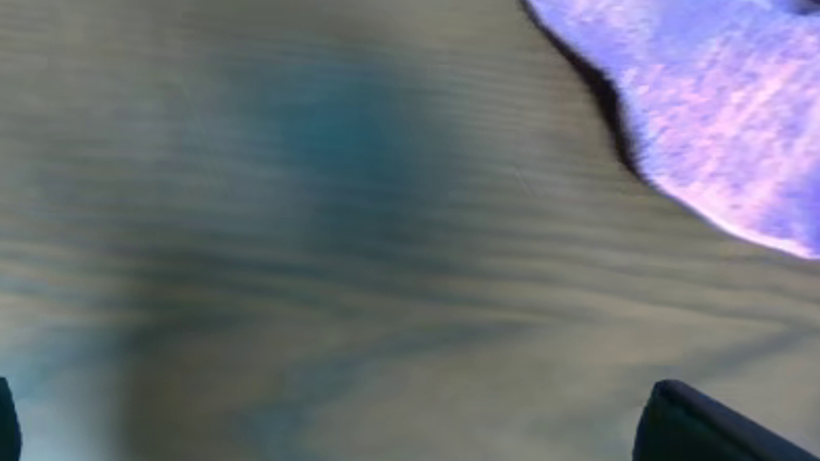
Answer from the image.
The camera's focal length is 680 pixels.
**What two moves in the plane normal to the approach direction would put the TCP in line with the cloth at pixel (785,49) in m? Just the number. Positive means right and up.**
+0.171, +0.005

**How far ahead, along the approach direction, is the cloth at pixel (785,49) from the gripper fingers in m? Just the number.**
0.171

